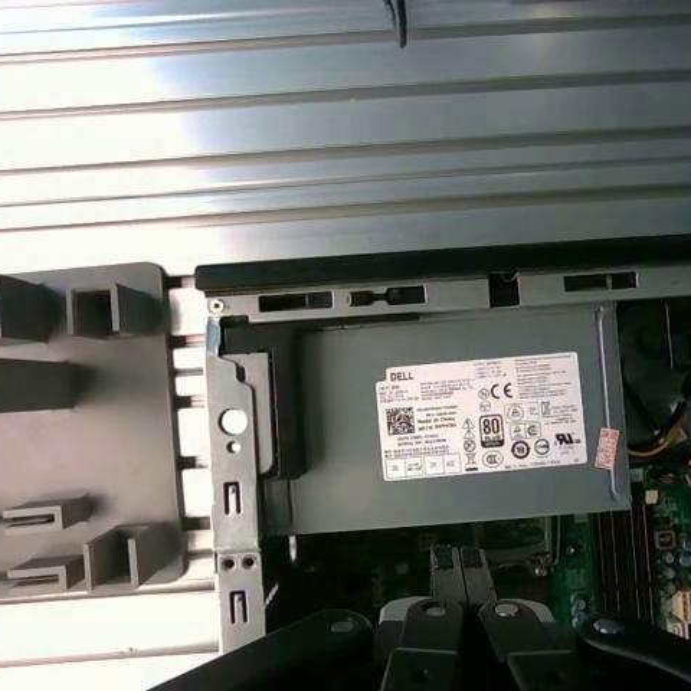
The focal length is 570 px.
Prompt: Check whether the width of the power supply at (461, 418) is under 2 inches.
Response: No.

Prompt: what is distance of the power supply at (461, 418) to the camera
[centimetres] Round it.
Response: 22 centimetres.

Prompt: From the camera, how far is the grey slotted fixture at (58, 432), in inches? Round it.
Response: 14 inches.

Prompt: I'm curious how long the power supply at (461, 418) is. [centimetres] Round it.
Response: 12 centimetres.

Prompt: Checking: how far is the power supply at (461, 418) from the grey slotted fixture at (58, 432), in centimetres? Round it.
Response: 29 centimetres.

